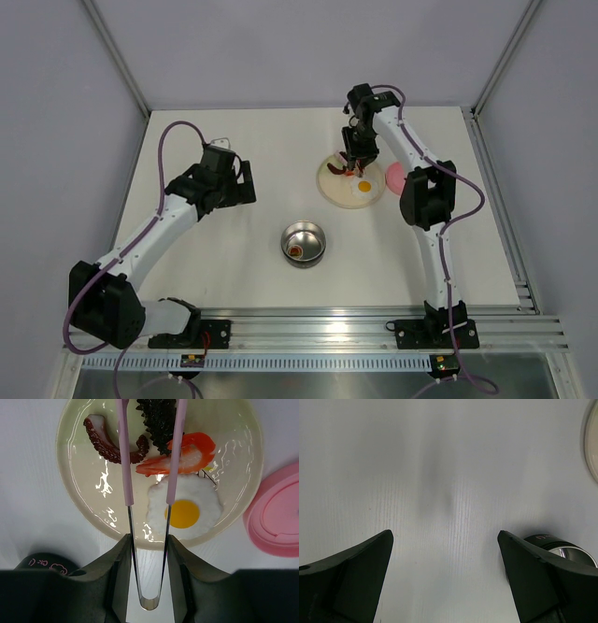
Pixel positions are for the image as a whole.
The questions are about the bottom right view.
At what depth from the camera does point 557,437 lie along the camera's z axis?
0.28 meters

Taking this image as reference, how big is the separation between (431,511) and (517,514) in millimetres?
141

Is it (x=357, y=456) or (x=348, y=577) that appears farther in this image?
(x=357, y=456)

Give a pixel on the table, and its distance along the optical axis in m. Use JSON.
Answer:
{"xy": [439, 469], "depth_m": 0.270}

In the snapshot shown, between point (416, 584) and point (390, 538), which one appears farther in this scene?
point (416, 584)

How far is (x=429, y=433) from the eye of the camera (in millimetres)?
260

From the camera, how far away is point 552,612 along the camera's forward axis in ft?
0.25

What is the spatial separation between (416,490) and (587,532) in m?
0.30

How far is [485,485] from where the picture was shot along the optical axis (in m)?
0.28

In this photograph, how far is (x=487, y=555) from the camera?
0.996ft

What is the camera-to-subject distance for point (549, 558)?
3.50 inches

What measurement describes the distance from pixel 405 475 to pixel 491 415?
15.4 centimetres

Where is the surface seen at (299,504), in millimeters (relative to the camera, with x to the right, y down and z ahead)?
(-212, -12, 256)

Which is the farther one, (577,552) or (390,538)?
(577,552)

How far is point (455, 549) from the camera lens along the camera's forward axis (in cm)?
29.5

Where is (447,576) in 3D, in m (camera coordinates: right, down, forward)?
(-0.004, 0.105, 0.301)

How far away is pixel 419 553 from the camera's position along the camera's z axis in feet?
0.95

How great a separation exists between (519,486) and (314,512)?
1.020 ft
